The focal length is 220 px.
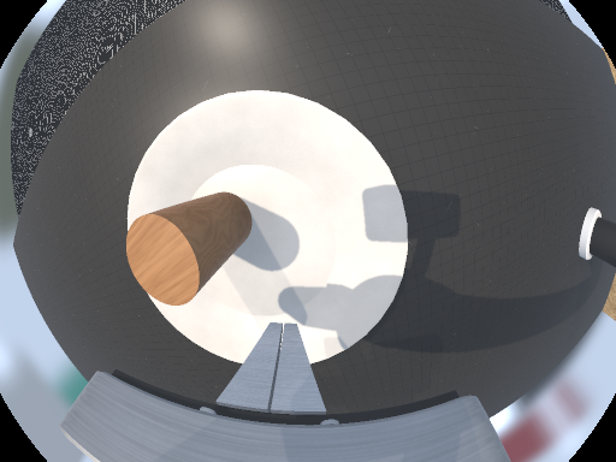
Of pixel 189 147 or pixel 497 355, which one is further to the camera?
pixel 497 355

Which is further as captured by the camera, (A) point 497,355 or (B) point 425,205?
(A) point 497,355

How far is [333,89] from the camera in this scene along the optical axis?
12.7cm

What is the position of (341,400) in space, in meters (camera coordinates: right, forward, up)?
(0.042, 0.215, -0.215)

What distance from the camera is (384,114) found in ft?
0.43

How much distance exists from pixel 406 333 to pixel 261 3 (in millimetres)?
327

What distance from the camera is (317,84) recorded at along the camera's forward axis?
0.13m

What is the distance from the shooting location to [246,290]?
167mm

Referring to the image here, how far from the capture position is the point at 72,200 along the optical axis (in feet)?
0.51

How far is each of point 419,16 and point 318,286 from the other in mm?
251

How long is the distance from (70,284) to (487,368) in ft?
2.27

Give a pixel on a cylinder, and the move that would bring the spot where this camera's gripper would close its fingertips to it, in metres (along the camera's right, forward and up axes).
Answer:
(185, 244), offset (-0.035, -0.022, 0.040)

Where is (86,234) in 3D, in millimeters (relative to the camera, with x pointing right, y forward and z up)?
(-272, 165, -4)

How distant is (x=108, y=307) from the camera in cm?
19.4

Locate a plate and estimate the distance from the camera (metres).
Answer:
(301, 221), 0.150 metres

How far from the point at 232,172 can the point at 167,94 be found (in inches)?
3.82

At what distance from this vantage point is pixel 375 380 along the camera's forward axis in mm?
202

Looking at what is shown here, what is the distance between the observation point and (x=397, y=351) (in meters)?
0.19

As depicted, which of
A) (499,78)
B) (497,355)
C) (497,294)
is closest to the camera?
(499,78)
